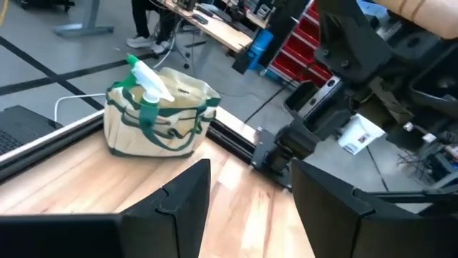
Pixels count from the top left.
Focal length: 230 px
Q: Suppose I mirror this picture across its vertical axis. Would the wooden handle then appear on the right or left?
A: left
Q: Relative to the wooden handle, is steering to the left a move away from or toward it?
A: away from
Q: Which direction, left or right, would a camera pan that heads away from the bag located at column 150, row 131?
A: right
